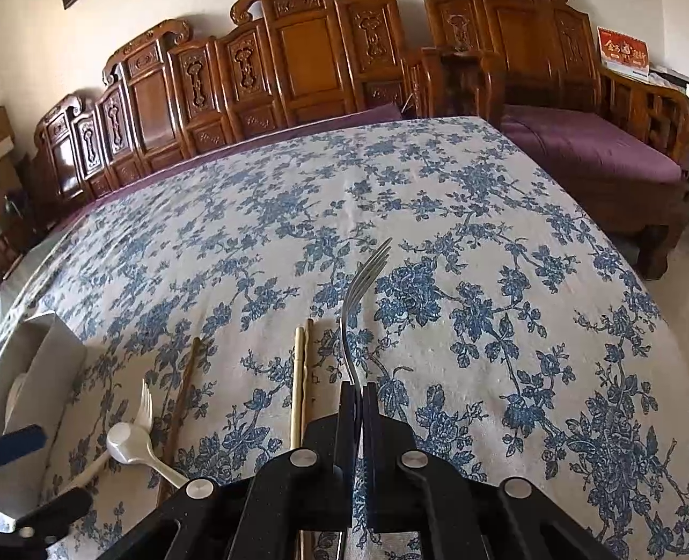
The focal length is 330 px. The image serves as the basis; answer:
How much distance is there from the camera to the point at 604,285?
197mm

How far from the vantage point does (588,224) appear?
0.831 ft

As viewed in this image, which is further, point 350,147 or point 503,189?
point 350,147

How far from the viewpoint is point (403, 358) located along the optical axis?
0.633 ft

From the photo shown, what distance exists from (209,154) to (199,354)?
1142 millimetres

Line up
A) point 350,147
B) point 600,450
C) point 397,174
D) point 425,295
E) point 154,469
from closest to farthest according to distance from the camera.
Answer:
point 600,450
point 154,469
point 425,295
point 397,174
point 350,147

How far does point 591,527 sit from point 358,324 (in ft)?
0.622

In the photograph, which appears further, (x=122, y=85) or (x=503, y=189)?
(x=122, y=85)

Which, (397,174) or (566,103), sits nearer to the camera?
(397,174)

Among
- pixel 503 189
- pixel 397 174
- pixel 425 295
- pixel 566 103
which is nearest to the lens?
pixel 425 295

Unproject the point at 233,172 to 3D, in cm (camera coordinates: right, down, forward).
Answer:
(-19.1, -18.8, 52.6)

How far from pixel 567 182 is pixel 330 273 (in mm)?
670

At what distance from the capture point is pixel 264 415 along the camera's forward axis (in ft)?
0.595

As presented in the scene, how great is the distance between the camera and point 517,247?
0.247 metres

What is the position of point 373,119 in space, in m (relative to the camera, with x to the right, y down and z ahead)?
(0.087, -0.520, 0.977)

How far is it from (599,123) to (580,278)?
1.035 meters

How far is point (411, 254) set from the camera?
0.264 meters

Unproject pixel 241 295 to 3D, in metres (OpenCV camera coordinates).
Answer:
(-0.087, 0.012, 0.270)

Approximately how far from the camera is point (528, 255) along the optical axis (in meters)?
0.237

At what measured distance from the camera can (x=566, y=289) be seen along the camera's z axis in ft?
0.666

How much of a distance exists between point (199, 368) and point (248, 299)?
0.233ft

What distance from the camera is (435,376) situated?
17.9cm

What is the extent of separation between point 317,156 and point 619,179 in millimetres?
712
